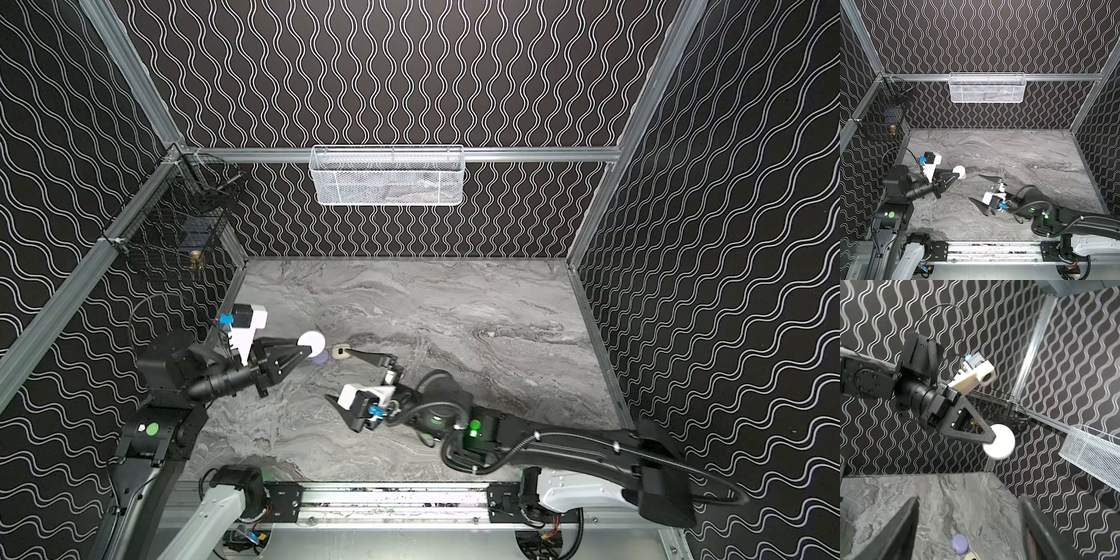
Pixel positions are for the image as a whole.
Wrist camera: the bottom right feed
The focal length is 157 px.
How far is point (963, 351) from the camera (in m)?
0.675
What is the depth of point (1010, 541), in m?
0.532
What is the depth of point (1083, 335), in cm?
68.1
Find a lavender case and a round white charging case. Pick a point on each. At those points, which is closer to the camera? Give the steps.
Lavender case: at (960, 543), depth ~ 44.8 cm
Round white charging case: at (998, 441), depth ~ 23.0 cm
Comparison: 23.0 < 44.8
Closer to the camera: round white charging case
